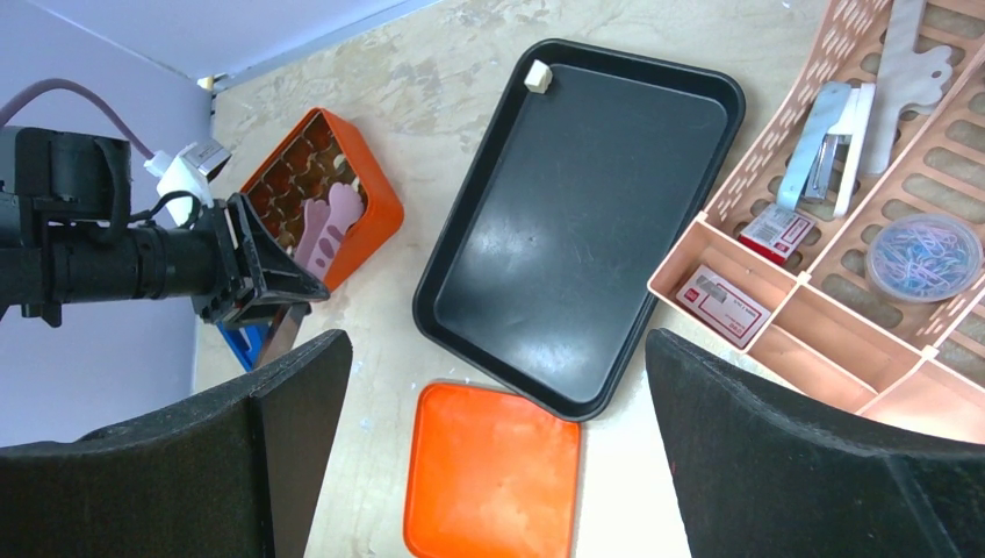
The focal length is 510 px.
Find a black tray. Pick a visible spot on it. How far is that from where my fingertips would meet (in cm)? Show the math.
Where the fingertips would meet: at (496, 339), depth ≈ 15.0 cm
Black tray: at (599, 157), depth ≈ 50.8 cm
Ahead = object depth - fingertip depth = 50.8 - 15.0 = 35.8 cm
Right of the fingertips ≈ 10.0 cm
Down from the fingertips ≈ -14.6 cm
Straight-line distance = √(ahead² + right² + down²) = √(35.8² + 10.0² + (-14.6)²) = 39.9 cm
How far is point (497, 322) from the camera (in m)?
0.535
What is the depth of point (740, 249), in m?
0.357
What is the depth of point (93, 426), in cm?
68.9
